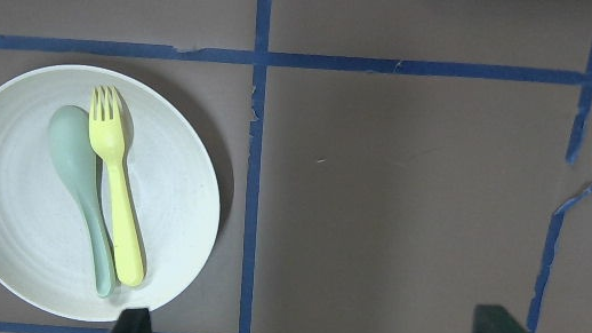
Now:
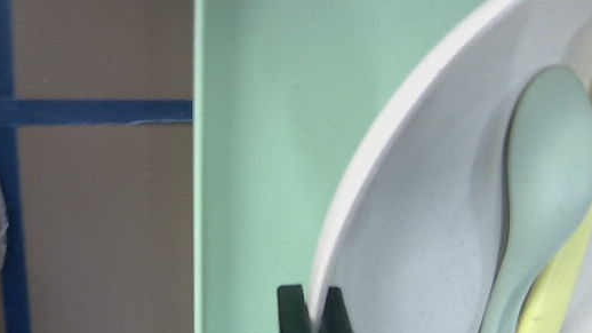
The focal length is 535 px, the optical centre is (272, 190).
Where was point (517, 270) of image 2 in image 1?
out of view
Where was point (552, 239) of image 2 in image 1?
out of view
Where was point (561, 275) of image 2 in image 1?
out of view
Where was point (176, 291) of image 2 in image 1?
out of view
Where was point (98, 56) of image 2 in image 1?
out of view
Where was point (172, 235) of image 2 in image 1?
out of view
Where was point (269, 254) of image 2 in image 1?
out of view
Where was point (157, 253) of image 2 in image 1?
out of view
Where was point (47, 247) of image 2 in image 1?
out of view
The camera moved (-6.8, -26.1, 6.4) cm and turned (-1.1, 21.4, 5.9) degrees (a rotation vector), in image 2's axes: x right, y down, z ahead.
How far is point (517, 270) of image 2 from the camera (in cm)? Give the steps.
Match in image 1: out of view, so can't triangulate
Estimated depth: about 18.8 cm
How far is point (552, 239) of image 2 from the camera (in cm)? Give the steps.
Match in image 1: out of view, so can't triangulate
Estimated depth: about 18.2 cm
